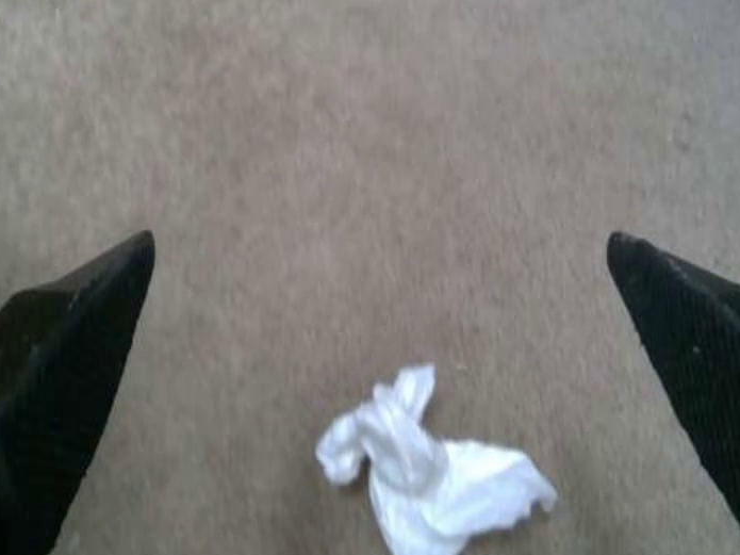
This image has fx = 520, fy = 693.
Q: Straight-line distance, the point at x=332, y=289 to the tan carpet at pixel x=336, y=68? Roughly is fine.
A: Somewhere around 5 inches.
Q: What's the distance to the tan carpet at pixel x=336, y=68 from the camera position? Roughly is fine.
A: Roughly 12 inches.
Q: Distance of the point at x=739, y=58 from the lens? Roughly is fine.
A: The point at x=739, y=58 sits about 14 inches away.
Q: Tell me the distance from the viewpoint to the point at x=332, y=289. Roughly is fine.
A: Close to 9 inches.
